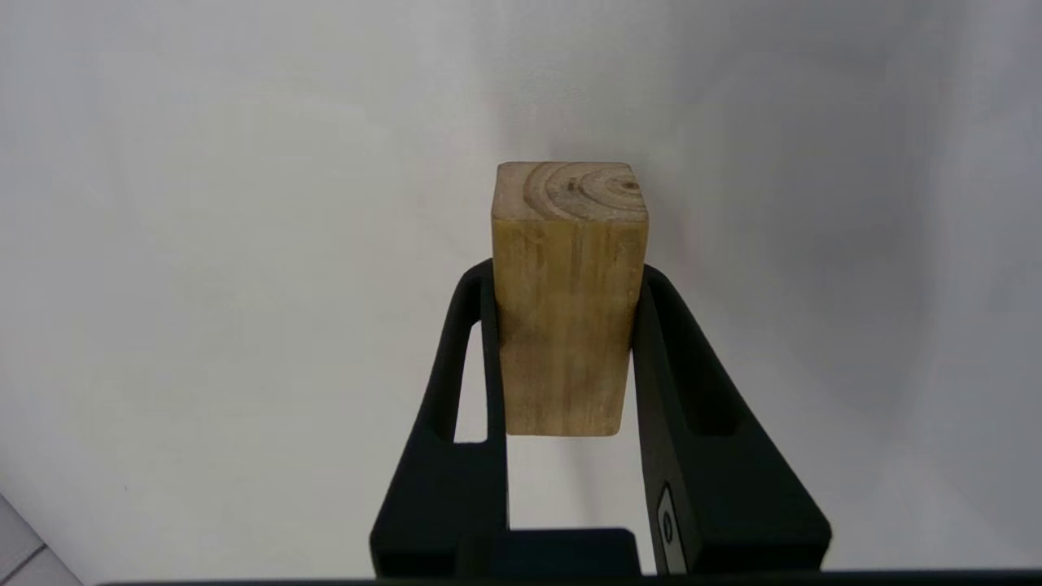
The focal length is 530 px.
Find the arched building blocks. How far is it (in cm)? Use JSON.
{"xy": [567, 302], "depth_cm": 10.8}
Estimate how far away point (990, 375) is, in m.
0.149
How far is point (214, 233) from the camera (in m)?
0.186
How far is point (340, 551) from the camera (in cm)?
26.9
